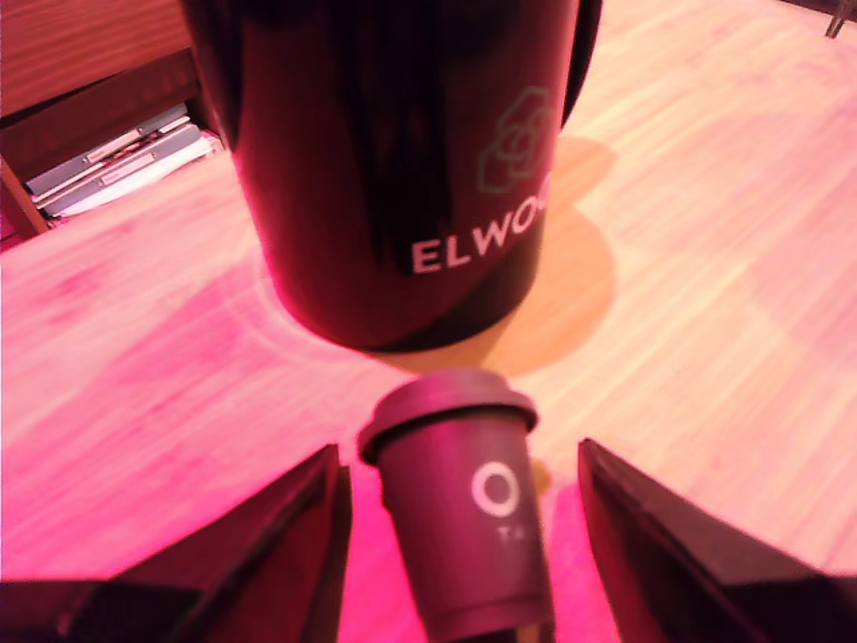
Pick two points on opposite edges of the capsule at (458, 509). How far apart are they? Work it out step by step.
Actual size ≈ 2.6 cm
Opposite edges: (391, 516), (537, 503)
Size in pixels = √((537 - 391)² + (516 - 503)²) = 147 px
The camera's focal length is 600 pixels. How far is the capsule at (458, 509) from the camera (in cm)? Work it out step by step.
Distance = focal length × actual size / size in pixels = 600 × 2.6 / 147 = 10.6 cm
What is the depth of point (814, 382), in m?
0.149
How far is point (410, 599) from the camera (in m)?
0.120
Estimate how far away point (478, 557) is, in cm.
9.6
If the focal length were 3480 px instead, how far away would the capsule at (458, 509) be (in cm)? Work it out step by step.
Distance = focal length × actual size / size in pixels = 3480 × 2.6 / 147 = 61.6 cm
